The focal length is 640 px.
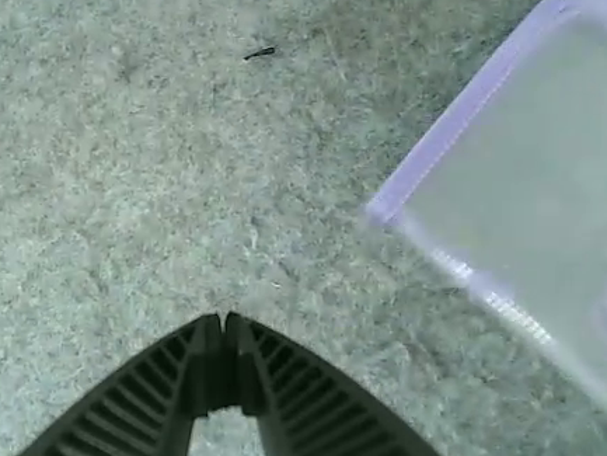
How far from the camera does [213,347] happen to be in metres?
0.121

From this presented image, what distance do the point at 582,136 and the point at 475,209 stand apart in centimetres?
4.7

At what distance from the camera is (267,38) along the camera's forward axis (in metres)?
0.248

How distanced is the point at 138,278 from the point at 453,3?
0.166m

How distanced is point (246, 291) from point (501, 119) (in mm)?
121

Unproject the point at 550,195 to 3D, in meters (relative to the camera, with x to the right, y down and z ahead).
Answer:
(0.095, -0.013, 0.255)

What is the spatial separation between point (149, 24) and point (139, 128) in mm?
41

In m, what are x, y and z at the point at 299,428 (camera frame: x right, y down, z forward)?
(-0.001, 0.030, 0.097)

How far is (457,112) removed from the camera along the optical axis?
0.251m

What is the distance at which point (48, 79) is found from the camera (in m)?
0.252

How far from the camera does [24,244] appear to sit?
264mm

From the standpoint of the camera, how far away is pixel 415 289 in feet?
0.869

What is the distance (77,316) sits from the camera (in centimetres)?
26.8

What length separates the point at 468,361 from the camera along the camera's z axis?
269 mm

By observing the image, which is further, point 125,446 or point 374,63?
point 374,63

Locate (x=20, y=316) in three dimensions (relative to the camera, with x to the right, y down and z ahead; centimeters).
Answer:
(-12.2, 3.8, 26.9)

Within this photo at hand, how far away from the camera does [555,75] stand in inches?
9.72

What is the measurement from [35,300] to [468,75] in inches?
7.88

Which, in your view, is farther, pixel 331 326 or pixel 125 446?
pixel 331 326

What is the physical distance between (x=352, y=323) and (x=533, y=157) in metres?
0.096

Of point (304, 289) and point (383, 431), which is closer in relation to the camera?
point (383, 431)
